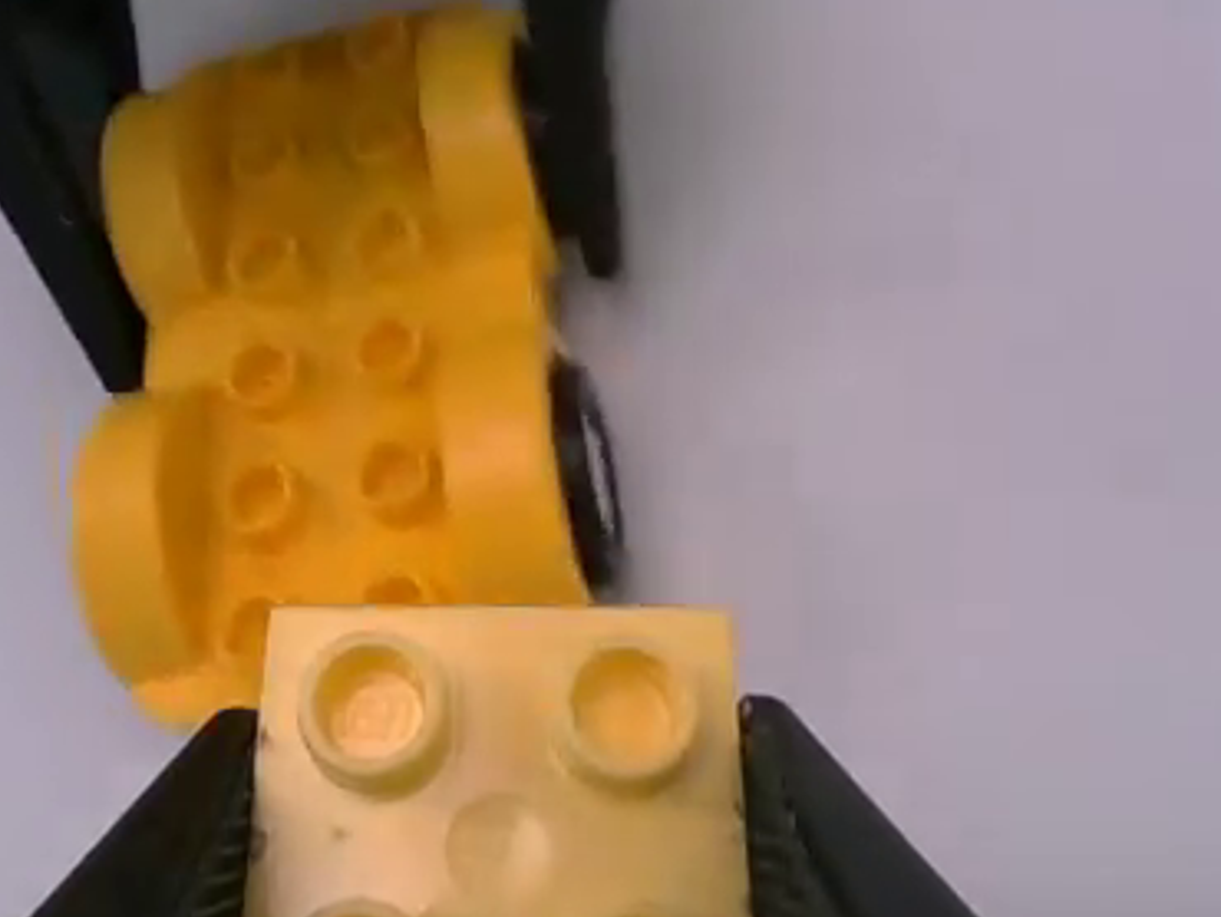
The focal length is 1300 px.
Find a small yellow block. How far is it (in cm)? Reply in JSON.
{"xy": [499, 872], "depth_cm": 8.0}
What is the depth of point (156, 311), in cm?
16.5
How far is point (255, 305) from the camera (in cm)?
16.1
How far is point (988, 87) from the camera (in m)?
0.19
